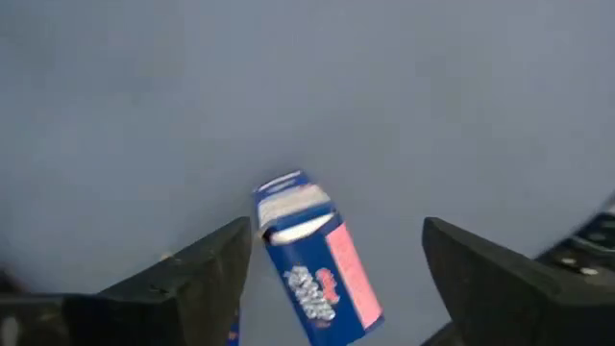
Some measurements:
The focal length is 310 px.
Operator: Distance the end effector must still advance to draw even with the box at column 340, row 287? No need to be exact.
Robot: 2 cm
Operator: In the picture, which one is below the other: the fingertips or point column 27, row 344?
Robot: point column 27, row 344
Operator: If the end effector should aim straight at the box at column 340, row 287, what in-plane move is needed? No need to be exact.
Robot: right by 0 cm, down by 4 cm
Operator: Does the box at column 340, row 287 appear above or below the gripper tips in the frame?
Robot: below
